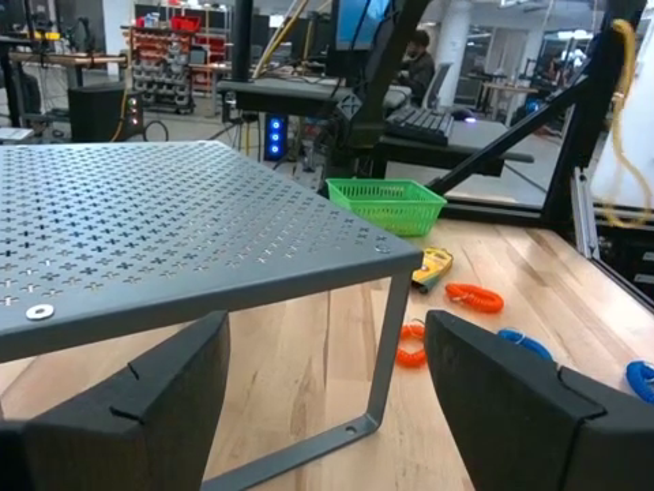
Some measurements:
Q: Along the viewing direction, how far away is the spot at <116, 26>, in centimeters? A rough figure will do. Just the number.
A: 399
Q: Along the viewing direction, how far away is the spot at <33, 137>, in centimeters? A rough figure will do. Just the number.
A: 350
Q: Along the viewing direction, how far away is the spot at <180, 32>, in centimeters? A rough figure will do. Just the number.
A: 393
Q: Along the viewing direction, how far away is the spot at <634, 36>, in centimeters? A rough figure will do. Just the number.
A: 63
